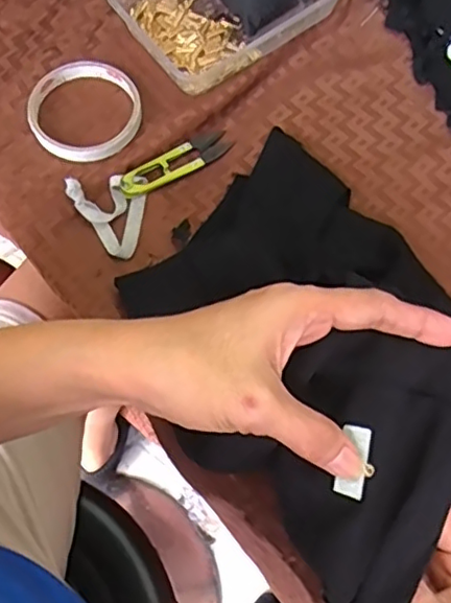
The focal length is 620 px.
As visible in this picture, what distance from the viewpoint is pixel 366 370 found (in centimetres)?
29.9

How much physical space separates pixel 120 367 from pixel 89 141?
0.254 meters

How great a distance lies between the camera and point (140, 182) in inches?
17.76

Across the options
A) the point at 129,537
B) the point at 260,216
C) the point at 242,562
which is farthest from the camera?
the point at 242,562

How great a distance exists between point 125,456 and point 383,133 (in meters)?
0.731

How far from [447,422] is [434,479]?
2.6 centimetres

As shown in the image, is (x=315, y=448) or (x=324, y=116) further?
(x=324, y=116)

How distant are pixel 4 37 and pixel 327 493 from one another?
0.431 m

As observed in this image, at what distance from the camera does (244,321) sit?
271 mm

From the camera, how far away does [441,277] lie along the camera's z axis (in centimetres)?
45.5

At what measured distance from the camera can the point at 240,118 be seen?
19.50 inches

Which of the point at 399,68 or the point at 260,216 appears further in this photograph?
the point at 399,68

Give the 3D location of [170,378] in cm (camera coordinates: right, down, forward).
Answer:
(-2.3, 3.3, 26.1)

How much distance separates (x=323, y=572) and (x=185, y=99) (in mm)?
347

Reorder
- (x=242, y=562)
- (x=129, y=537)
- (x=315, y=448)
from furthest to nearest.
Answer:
(x=242, y=562) > (x=129, y=537) > (x=315, y=448)

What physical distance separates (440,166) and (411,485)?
0.285 meters

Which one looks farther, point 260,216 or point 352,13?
point 352,13

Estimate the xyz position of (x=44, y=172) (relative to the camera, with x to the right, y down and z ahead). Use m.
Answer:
(-0.135, -0.096, 0.455)

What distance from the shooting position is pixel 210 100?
0.482m

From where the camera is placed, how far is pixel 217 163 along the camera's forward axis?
48.0cm

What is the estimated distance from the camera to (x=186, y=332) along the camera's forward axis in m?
0.269

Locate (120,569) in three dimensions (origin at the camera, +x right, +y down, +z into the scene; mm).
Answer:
(-94, 239, 557)

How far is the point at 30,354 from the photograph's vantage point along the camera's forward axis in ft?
0.899
